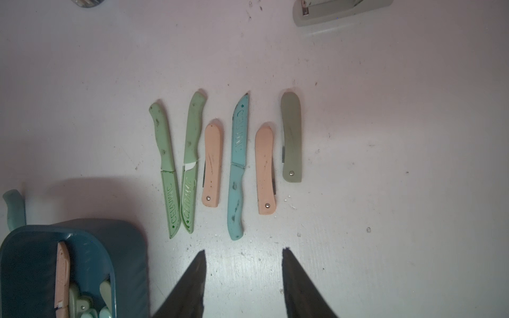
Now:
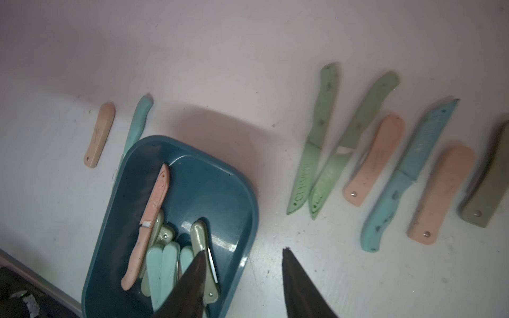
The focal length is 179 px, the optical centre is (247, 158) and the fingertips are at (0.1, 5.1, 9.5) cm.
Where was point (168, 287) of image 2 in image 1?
out of view
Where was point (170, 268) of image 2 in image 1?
out of view
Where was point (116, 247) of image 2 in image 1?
out of view
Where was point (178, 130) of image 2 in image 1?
[62, 206]
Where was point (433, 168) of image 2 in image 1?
[255, 151]
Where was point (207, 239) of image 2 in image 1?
[112, 294]
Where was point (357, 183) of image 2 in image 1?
[207, 188]
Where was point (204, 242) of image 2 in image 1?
[113, 297]
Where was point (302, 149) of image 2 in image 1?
[161, 179]
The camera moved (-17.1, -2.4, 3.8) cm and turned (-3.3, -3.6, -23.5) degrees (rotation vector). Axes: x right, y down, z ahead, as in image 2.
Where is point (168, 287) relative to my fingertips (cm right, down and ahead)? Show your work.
Same point in image 1: out of view, so can't triangulate
Depth by eye ≈ 23.8 cm
Right of the camera ≈ -10.6 cm
Down from the camera ≈ 16.0 cm
Offset = (right, down, depth) - fingertips = (-10.6, 16.0, 23.8) - (0.1, 5.1, 9.5) = (-10.7, 10.9, 14.3) cm
Between the fingers? no
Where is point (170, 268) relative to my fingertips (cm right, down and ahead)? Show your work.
Same point in image 1: out of view, so can't triangulate
Depth by eye ≈ 23.7 cm
Right of the camera ≈ -10.2 cm
Down from the camera ≈ 13.6 cm
Offset = (right, down, depth) - fingertips = (-10.2, 13.6, 23.7) - (0.1, 5.1, 9.5) = (-10.3, 8.5, 14.2) cm
Between the fingers? no
